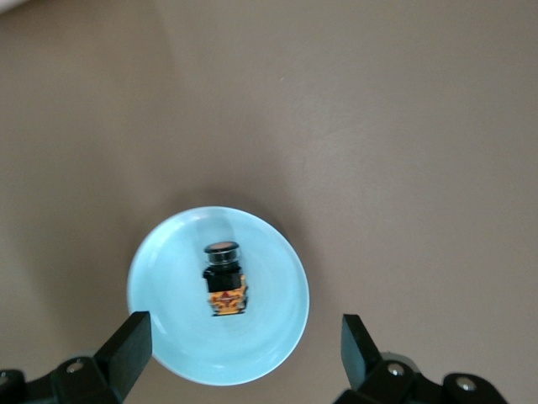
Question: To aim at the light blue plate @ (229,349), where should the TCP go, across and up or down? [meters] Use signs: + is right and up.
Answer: [-0.032, -0.114]

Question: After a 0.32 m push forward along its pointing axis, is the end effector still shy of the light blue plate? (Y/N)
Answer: N

